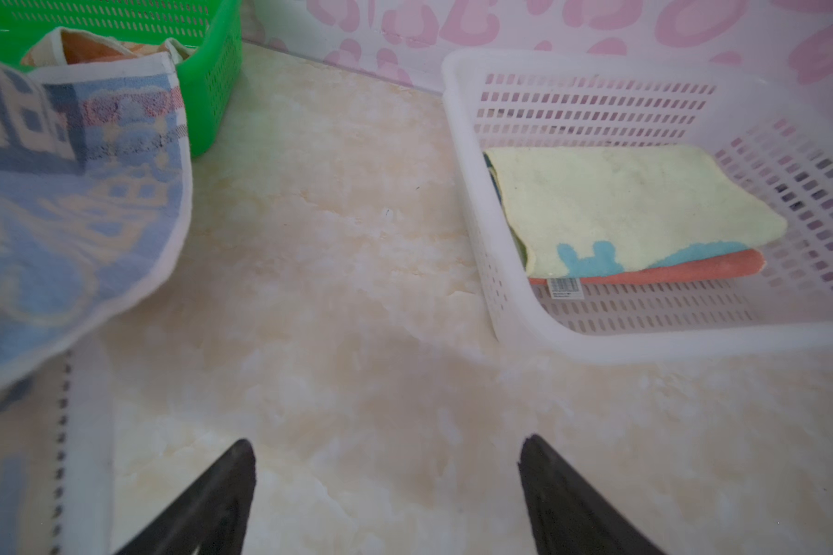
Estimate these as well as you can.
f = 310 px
**Question:** To push the folded coral towel at x=665, y=274 off the farther of the photo's left and right edges, which side of it do I poke, right or left?
**Answer:** right

**Question:** Which side edge of the image, right or left, would the folded pale yellow-green towel at x=618, y=201 reach if pushed sideways along the longest route out?
**Answer:** left

